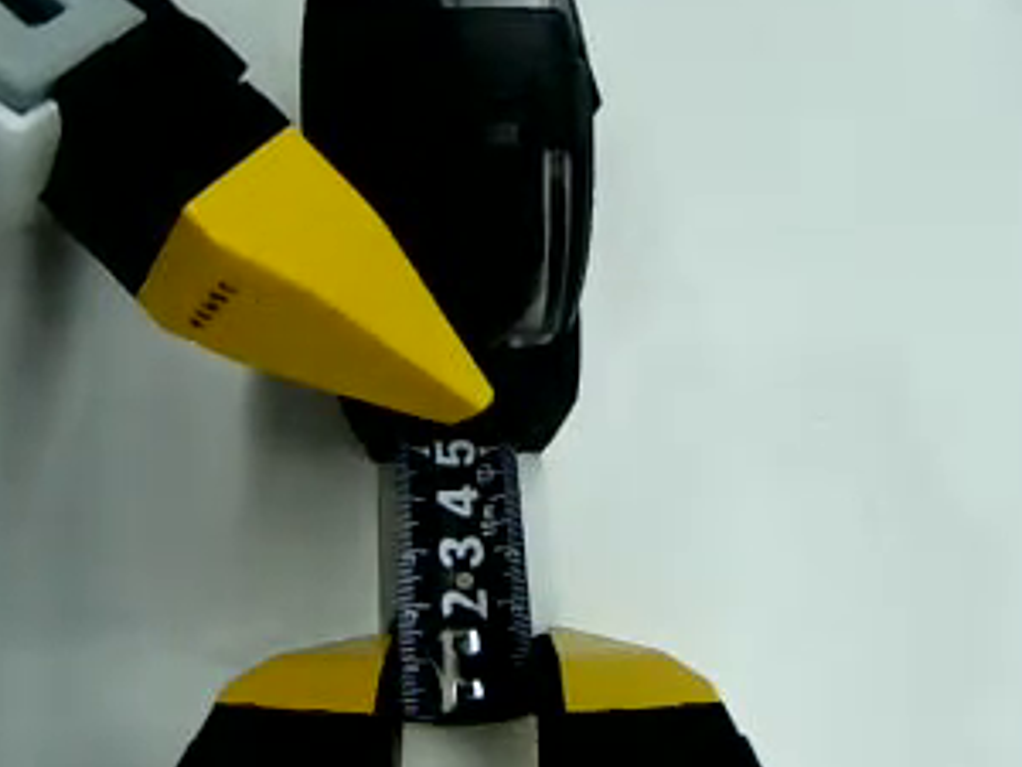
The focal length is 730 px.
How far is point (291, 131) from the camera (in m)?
0.093
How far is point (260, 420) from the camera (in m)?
0.150
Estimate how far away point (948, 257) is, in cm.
16.6
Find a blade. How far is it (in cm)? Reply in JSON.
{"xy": [458, 533], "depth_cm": 12.2}
